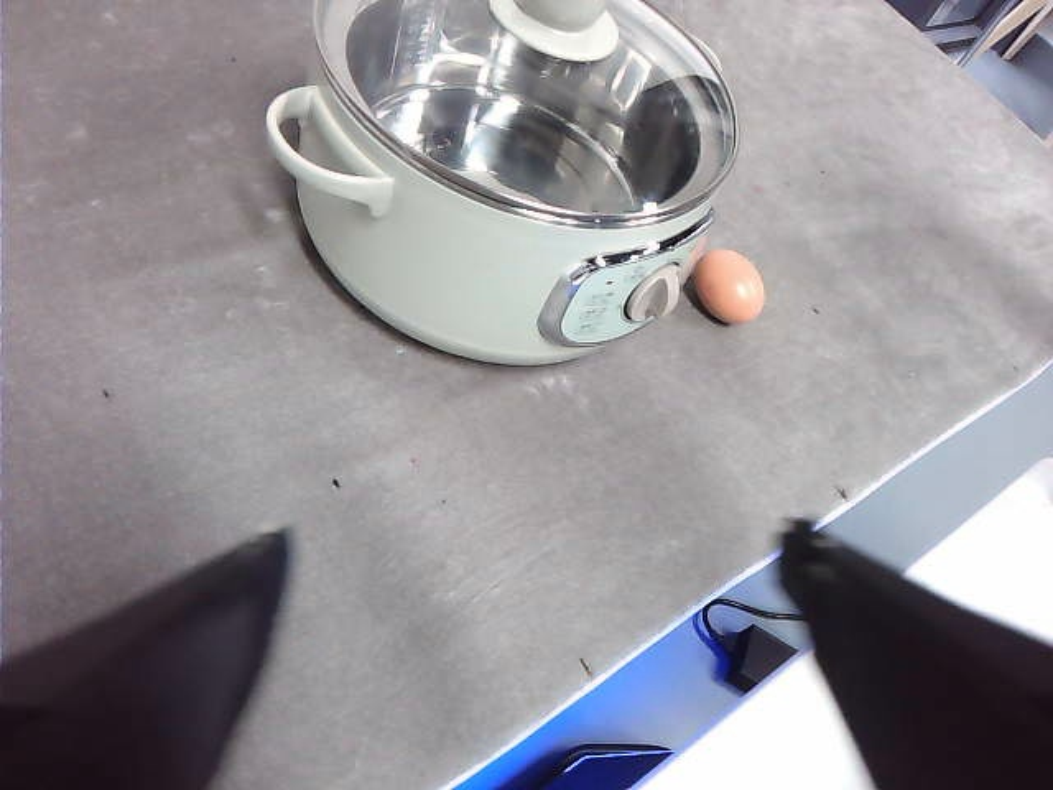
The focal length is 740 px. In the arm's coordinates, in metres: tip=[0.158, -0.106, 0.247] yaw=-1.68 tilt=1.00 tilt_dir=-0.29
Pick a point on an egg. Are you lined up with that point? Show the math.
Egg: at (729, 283)
Going straight down, the gripper lands at: (392, 777)
Error right in the picture: about 0.196 m
Error up in the picture: about 0.310 m
Picture right, in the arm's axes = (cos(yaw), sin(yaw)) = (cos(-1.68), sin(-1.68)) = (-0.109, -0.994)
Picture up, in the arm's axes = (-sin(yaw), cos(yaw)) = (0.994, -0.109)
Move = error right * picture right + error up * picture up = 0.196 * (-0.109, -0.994) + 0.310 * (0.994, -0.109) = (0.287, -0.229) m
New position = tip + move = (0.158, -0.106) + (0.287, -0.229) = (0.445, -0.335) m
Length of the move = sqrt(0.287^2 + (-0.229)^2) = 0.367 m
Lined up (within 0.02 m)? 0.367 >= 0.02, so no
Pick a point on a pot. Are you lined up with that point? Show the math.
Pot: at (461, 246)
Going straight down, the gripper lands at: (392, 777)
Error right in the picture: about -0.002 m
Error up in the picture: about 0.219 m
Picture right, in the arm's axes = (cos(yaw), sin(yaw)) = (cos(-1.68), sin(-1.68)) = (-0.109, -0.994)
Picture up, in the arm's axes = (-sin(yaw), cos(yaw)) = (0.994, -0.109)
Move = error right * picture right + error up * picture up = -0.002 * (-0.109, -0.994) + 0.219 * (0.994, -0.109) = (0.218, -0.022) m
New position = tip + move = (0.158, -0.106) + (0.218, -0.022) = (0.376, -0.128) m
Length of the move = sqrt(0.218^2 + (-0.022)^2) = 0.219 m
Lined up (within 0.02 m)? 0.219 >= 0.02, so no
